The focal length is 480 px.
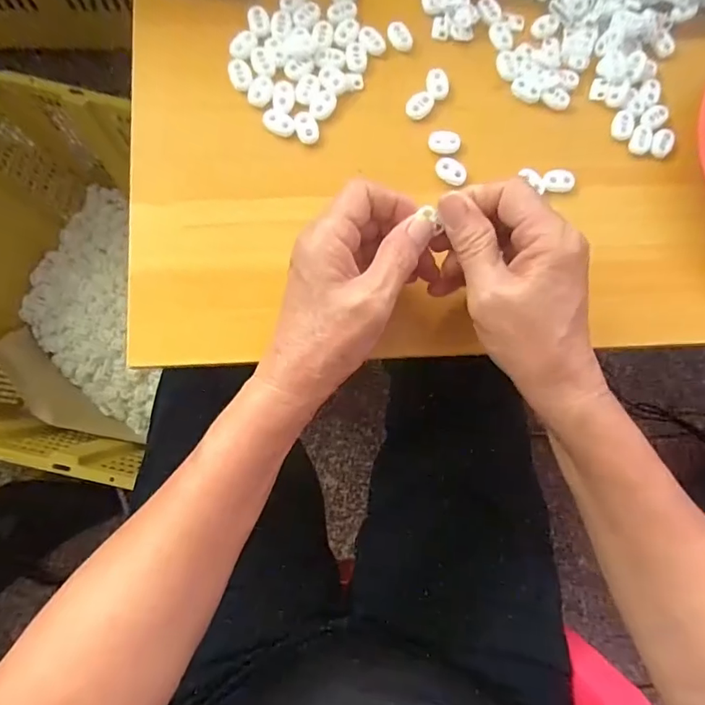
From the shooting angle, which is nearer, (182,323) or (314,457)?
(182,323)

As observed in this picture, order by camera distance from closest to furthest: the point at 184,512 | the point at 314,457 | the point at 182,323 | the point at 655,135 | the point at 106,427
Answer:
the point at 184,512 < the point at 182,323 < the point at 655,135 < the point at 106,427 < the point at 314,457

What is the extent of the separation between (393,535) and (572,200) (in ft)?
1.05

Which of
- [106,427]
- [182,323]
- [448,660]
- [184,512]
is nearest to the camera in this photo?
[184,512]

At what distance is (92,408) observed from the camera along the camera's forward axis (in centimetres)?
73.4

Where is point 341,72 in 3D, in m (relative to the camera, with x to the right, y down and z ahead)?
(-0.008, -0.199, 0.343)

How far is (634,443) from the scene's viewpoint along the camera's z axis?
0.25m

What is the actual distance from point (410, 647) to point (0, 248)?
0.74 metres

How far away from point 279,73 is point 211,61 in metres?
0.05

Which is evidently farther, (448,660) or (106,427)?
(106,427)

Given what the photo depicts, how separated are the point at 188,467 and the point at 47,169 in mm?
702

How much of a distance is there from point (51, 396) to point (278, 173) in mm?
536

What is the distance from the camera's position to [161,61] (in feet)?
1.06

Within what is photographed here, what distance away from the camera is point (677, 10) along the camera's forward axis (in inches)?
14.46

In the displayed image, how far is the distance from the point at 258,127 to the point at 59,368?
58.5 cm

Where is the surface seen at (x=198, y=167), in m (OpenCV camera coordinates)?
(-0.103, -0.123, 0.323)

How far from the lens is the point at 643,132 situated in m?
0.36

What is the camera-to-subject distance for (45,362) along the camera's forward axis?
71.8 centimetres

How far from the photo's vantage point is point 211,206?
32.4 cm

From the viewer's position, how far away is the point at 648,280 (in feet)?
1.15

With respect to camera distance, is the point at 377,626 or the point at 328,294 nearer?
the point at 328,294

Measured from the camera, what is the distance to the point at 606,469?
24.8 cm

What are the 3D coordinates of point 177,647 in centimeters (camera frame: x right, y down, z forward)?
(-9.5, 16.0, 26.3)
